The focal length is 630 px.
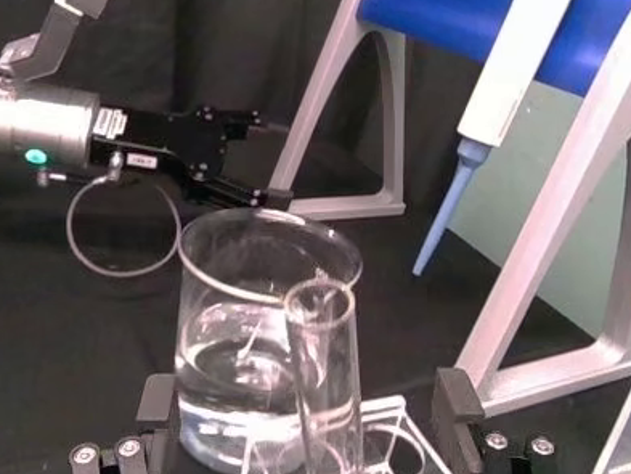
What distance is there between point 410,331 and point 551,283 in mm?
512

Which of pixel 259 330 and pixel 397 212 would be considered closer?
pixel 259 330

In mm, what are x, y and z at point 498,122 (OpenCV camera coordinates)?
(112, -70, 394)

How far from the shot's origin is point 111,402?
1.241ft

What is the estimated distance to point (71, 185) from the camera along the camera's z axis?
618 millimetres

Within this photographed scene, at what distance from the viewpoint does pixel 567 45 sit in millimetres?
384

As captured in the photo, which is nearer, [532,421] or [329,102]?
[532,421]

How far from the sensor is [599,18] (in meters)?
0.37

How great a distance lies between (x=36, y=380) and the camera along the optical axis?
1.253 feet

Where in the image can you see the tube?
(325, 386)

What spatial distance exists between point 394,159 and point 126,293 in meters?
0.32

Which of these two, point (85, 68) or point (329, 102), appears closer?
point (85, 68)

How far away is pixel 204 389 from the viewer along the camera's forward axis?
32.2 cm

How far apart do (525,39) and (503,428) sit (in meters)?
0.24

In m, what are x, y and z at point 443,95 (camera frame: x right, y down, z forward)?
(0.206, -0.229, 1.027)

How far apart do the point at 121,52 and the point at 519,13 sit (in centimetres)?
60.9

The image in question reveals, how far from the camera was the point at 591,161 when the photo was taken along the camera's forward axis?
355 mm

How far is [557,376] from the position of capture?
45.7 cm
